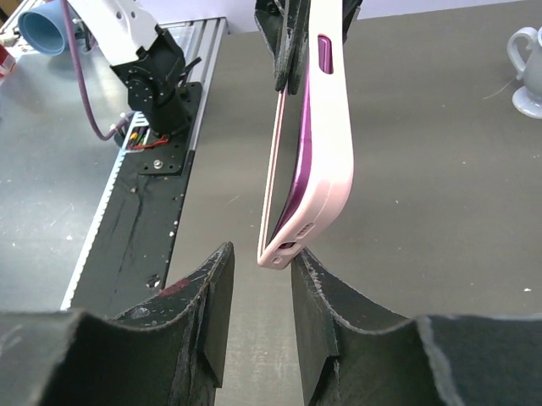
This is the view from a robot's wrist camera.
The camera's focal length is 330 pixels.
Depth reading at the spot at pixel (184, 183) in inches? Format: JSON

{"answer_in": 19.0}

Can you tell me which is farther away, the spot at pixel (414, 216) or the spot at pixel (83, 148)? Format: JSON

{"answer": "spot at pixel (83, 148)"}

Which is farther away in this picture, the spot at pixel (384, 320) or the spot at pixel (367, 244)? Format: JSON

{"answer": "spot at pixel (367, 244)"}

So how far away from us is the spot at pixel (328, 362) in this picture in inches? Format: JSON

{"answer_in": 2.5}

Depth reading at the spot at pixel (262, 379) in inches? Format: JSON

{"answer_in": 13.2}

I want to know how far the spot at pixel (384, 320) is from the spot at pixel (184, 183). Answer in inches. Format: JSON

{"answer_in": 17.4}

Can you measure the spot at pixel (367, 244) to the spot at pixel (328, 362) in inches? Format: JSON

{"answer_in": 13.6}

